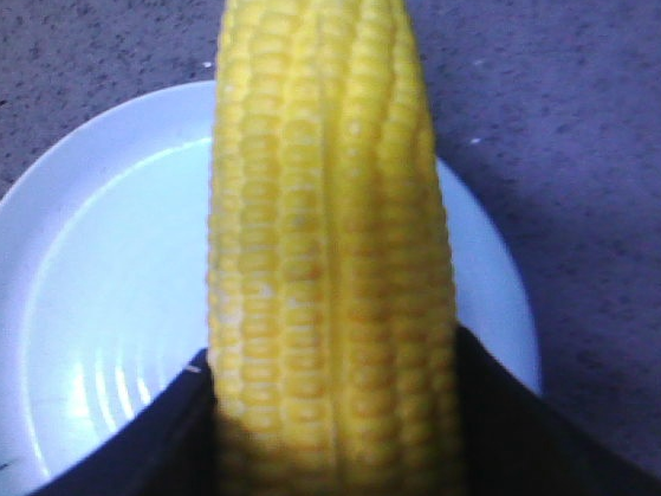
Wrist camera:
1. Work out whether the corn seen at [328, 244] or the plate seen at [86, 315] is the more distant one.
The plate.
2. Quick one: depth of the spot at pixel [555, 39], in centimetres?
22.0 centimetres.
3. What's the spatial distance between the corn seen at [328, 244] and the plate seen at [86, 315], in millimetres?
141 millimetres.
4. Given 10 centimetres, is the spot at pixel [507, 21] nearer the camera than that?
No.
